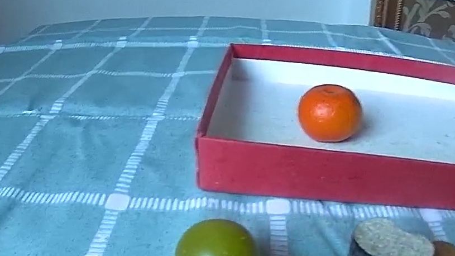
1. With the gripper camera view in mind, would the orange located at column 330, row 112 be narrower than 0.07 m?
yep
2. Would the orange located at column 330, row 112 need to be nudged right or left to be horizontally centred in the image?
left
